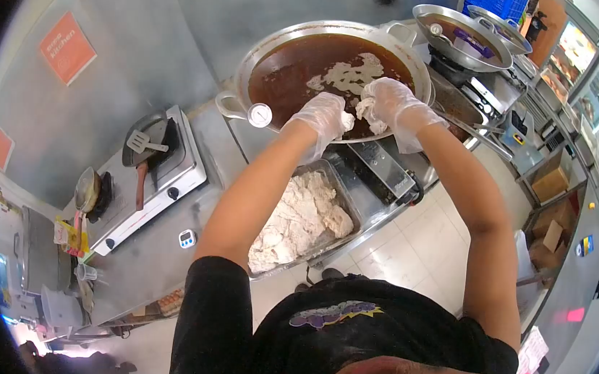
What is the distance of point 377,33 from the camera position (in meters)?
0.600

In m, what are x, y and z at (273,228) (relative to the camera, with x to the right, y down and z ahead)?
(-0.076, 0.120, 0.631)

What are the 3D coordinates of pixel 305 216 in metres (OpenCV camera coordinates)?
(0.018, 0.084, 0.631)

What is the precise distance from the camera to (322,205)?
2.133ft

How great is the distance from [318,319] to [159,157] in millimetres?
777

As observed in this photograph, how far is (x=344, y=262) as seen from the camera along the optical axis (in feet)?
4.710

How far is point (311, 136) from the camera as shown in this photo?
1.101 feet

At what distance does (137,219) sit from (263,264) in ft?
1.752

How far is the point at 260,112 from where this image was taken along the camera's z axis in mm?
447

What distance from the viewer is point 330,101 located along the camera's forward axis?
387 millimetres

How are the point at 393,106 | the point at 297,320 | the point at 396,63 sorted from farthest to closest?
the point at 396,63, the point at 393,106, the point at 297,320

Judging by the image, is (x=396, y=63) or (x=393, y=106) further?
(x=396, y=63)

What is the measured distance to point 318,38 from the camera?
2.121 feet

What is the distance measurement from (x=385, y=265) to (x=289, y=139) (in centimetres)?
138.8

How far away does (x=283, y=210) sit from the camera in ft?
2.107

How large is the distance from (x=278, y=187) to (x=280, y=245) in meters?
0.359

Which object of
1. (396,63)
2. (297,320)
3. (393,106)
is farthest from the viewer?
(396,63)

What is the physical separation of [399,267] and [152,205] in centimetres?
151.4

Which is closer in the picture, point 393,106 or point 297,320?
point 297,320

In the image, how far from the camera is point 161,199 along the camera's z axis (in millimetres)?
695

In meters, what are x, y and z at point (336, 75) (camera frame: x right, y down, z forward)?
(0.102, -0.314, 0.561)

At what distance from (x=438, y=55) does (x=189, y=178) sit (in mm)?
1243
